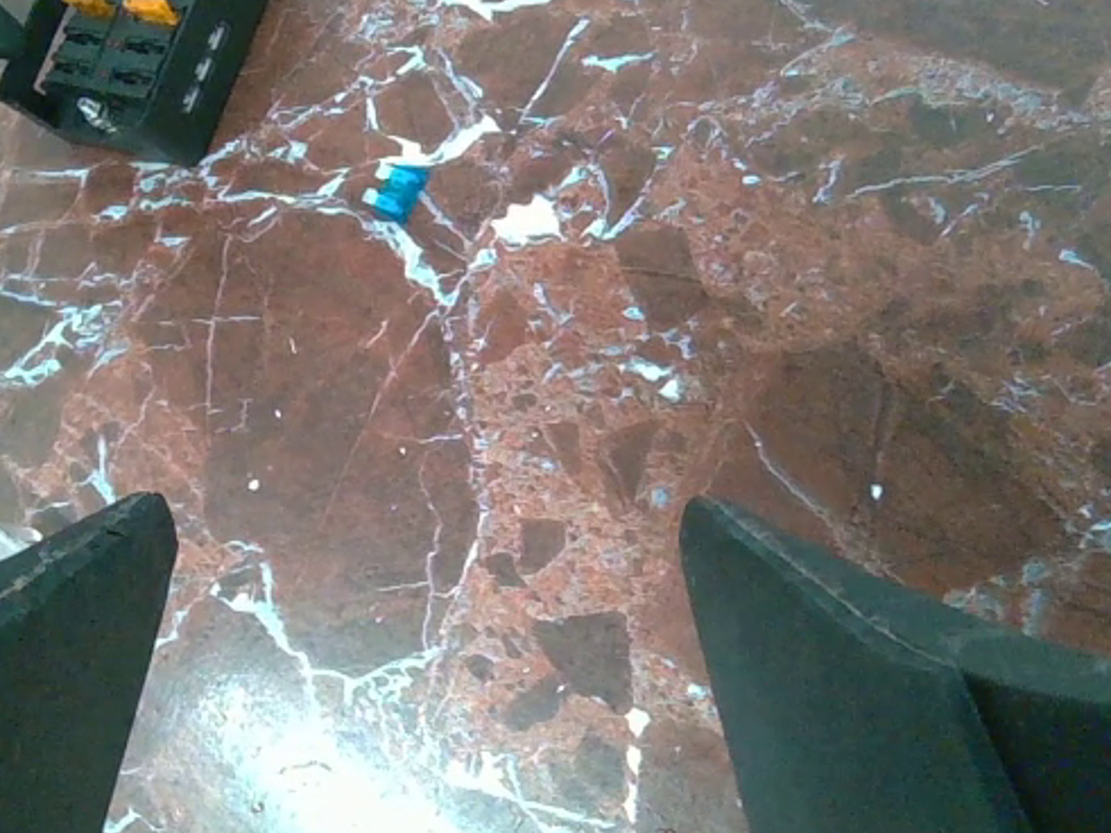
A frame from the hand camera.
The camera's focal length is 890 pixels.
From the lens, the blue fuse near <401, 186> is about 11.5 inches away.
